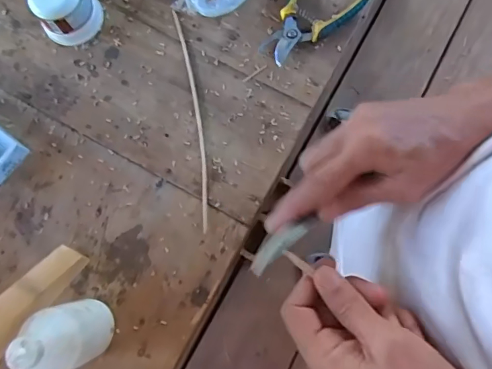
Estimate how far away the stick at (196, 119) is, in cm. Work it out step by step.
Opposite edges: (176, 11), (207, 231)
Real span ≈ 33.0 cm
Span in pixels = √((207 - 176)² + (231 - 11)²) = 222 px
Focal length ≈ 430 px
Depth = focal length · real span / span in pixels = 430 · 33.0 / 222 = 63.9 cm
